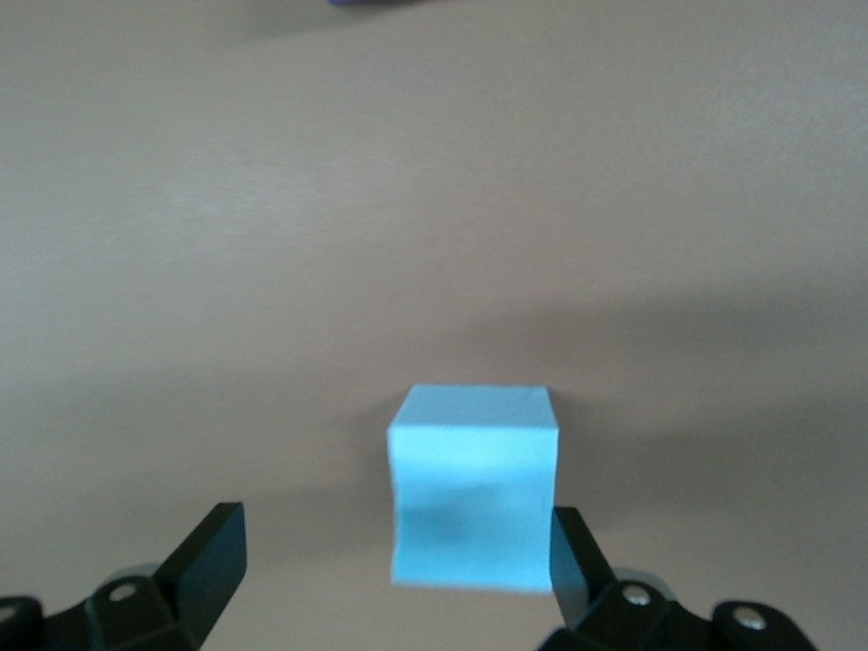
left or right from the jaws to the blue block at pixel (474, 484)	right
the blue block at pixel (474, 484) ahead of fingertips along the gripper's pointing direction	2.3 centimeters
